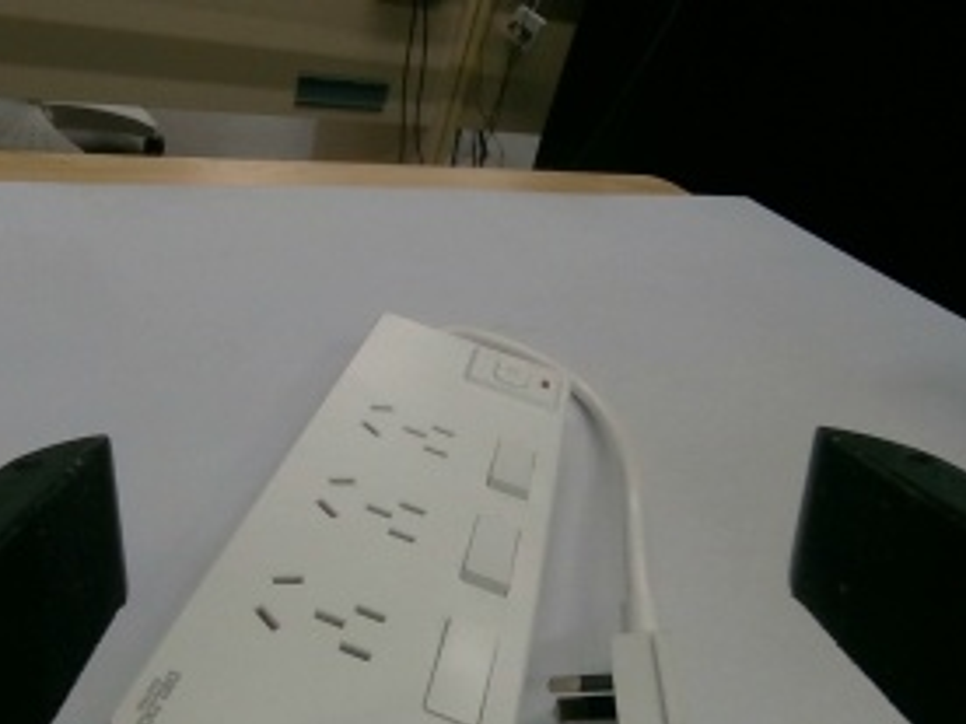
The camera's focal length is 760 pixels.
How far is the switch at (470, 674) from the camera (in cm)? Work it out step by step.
Real size: about 1.4 cm
Edge pixels: (435, 665), (489, 680)
Size in the image = sqrt((489 - 435)^2 + (680 - 665)^2) = 56 px
Depth = focal length * real size / size in the image = 760 * 1.4 / 56 = 19.0 cm
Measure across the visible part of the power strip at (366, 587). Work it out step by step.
Real size: about 8.6 cm
Edge pixels: (218, 562), (532, 615)
Size in the image = sqrt((532 - 218)^2 + (615 - 562)^2) = 318 px
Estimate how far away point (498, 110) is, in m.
1.857
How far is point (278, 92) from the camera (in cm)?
158.7
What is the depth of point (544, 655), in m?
0.231
